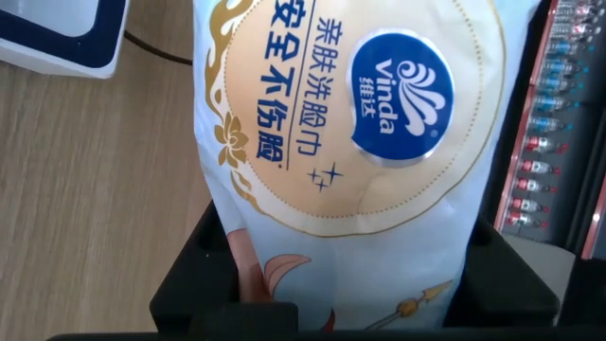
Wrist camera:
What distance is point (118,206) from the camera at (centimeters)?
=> 25.8 cm.
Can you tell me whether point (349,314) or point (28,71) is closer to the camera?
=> Point (349,314).
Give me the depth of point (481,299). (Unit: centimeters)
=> 6.9 cm.
